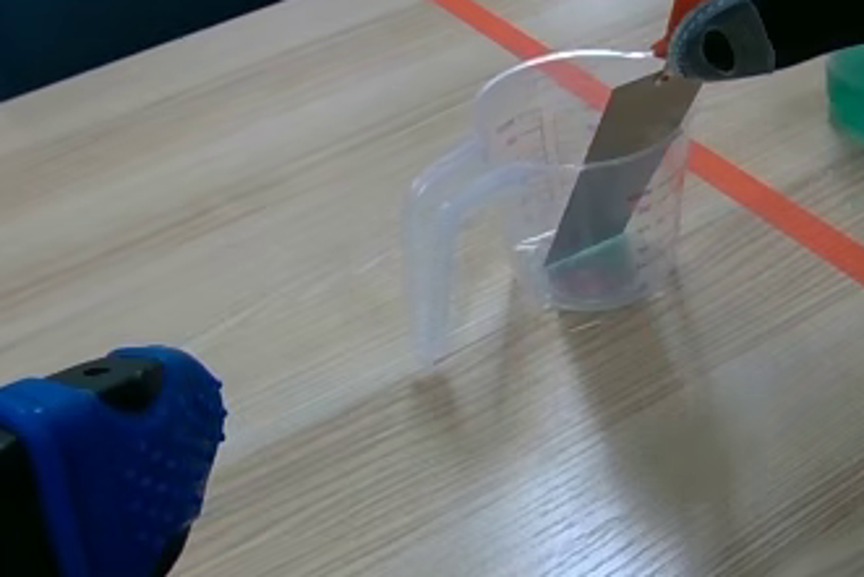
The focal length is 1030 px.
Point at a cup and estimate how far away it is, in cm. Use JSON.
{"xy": [507, 160], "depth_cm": 42.7}
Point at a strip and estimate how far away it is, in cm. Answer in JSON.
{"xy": [820, 238], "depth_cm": 46.8}
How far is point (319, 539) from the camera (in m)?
0.38
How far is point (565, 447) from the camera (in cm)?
39.5
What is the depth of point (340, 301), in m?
0.47
